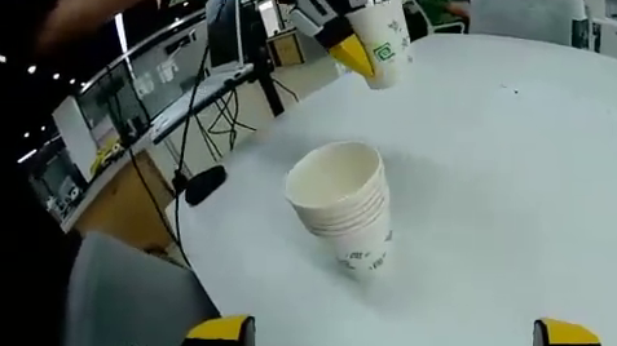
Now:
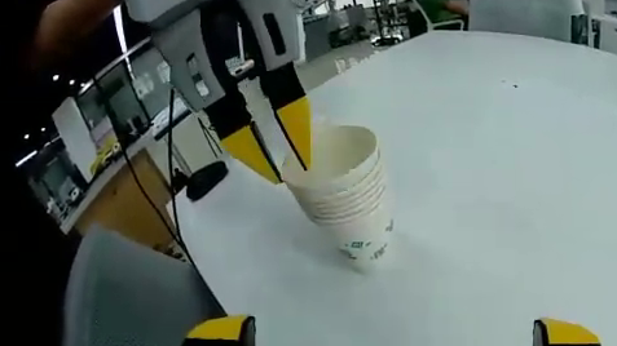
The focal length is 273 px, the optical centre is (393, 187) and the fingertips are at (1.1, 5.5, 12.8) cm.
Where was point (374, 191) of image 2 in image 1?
[373, 202]
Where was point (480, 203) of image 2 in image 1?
[480, 211]
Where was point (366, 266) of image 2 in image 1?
[365, 276]
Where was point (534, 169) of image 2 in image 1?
[536, 177]
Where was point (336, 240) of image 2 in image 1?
[335, 251]
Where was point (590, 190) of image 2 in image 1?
[591, 198]
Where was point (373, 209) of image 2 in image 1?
[372, 220]
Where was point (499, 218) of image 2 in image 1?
[499, 227]
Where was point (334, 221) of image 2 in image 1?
[333, 233]
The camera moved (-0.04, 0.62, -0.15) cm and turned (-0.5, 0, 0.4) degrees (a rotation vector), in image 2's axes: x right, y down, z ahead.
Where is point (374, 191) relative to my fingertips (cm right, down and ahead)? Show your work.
Same point in image 1: (373, 202)
Lens distortion: small
Without the rotation = (373, 202) rotated by (0.5, 0, -0.4) degrees = (373, 200)
Shift in y = 200 − 191 = 9 px, too small to triangulate
Depth by eye ≈ 18.8 cm
Right of the camera = (x − centre x) × depth ÷ focal length = (374 − 393) × 18.8 ÷ 273 = -1.3 cm
Down from the camera = (y − centre y) × depth ÷ focal length = (191 − 187) × 18.8 ÷ 273 = 0.3 cm
Offset = (right, down, depth) − fingertips = (-1.3, 0.3, 18.8) − (1.1, 5.5, 12.8) = (-2.4, -5.2, 6.0) cm
Between the fingers? no
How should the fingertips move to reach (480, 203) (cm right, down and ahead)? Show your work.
Same point in image 1: (480, 211)
Lens distortion: small
Without the rotation = (480, 211) rotated by (0.5, 0, -0.4) degrees = (480, 208)
Shift in y = 208 − 203 = 5 px, too small to triangulate
Depth by eye ≈ 28.8 cm
Right of the camera ≈ 9.6 cm
Down from the camera ≈ 1.8 cm
Offset = (right, down, depth) − fingertips = (9.6, 1.8, 28.8) − (1.1, 5.5, 12.8) = (8.5, -3.7, 16.0) cm
Between the fingers? no
